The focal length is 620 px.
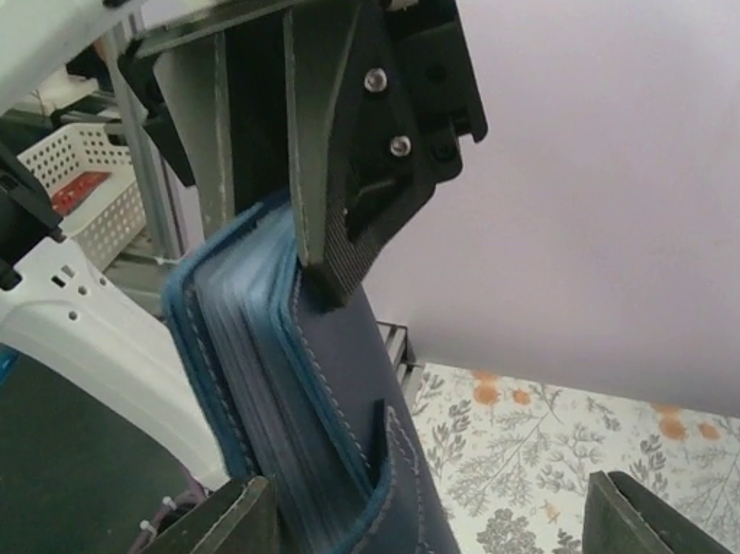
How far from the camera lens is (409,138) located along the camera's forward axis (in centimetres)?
17.5

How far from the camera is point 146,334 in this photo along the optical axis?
40.8 cm

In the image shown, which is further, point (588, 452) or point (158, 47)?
point (588, 452)

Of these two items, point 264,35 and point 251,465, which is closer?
point 251,465

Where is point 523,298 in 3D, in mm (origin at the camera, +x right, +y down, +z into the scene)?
(173, 25, 688)

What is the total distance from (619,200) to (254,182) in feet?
1.708

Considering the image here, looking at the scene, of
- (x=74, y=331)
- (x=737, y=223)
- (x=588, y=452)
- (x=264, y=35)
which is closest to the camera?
(x=264, y=35)

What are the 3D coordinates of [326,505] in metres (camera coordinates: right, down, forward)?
(-0.008, 0.043, 0.118)

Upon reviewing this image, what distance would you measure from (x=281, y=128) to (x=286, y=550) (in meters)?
0.104

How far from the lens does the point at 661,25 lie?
495 millimetres

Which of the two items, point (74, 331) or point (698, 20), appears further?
point (698, 20)

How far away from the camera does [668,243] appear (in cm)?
60.0

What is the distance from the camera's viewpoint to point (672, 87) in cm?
51.9

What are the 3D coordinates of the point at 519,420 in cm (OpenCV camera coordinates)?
(16.1, 15.5, 65.6)

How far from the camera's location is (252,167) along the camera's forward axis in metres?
0.152

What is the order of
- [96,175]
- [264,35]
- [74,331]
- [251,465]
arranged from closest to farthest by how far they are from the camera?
[251,465] < [264,35] < [74,331] < [96,175]

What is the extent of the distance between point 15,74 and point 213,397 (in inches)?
9.57

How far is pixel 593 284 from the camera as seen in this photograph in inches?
25.69

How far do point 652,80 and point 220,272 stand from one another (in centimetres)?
51.8

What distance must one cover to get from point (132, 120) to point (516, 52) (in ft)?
1.342

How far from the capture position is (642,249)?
61.3cm

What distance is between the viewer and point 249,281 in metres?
0.115

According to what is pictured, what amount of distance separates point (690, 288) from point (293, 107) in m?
0.596
